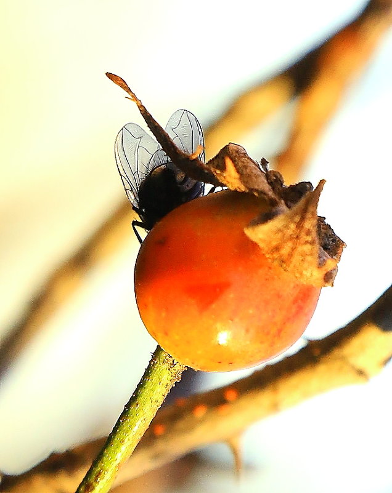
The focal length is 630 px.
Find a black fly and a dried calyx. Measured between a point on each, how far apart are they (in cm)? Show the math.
Black fly: at (158, 168), depth ≈ 4.5 cm
Dried calyx: at (284, 213), depth ≈ 3.3 cm
Difference across the image ≈ 0.8 cm
Depth difference = 4.5 - 3.3 = 1.2 cm
Total distance = sqrt(difference across the image^2 + depth difference^2) = sqrt(0.8^2 + 1.2^2) = 1.4 cm
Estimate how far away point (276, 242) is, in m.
0.03
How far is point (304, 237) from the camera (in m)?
0.03
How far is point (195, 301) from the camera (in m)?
0.04
